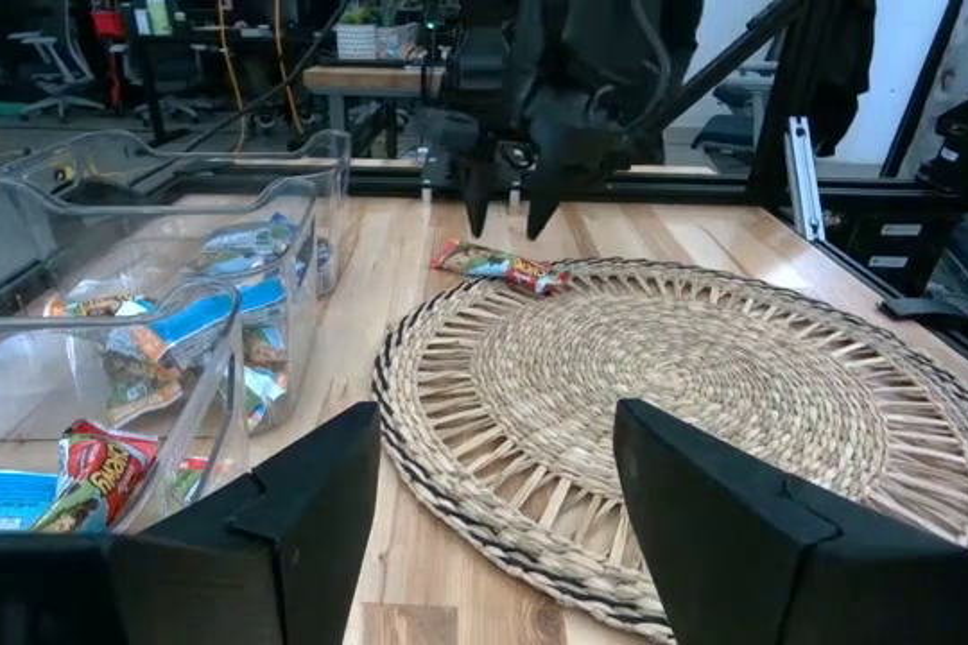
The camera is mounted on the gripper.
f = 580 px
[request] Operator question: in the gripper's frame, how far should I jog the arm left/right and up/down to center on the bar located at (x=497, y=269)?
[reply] right: 30 mm; down: 68 mm
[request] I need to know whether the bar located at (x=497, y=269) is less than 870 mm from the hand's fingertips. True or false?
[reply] true
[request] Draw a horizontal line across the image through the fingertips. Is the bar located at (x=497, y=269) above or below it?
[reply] above
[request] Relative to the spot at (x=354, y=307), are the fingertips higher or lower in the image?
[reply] lower
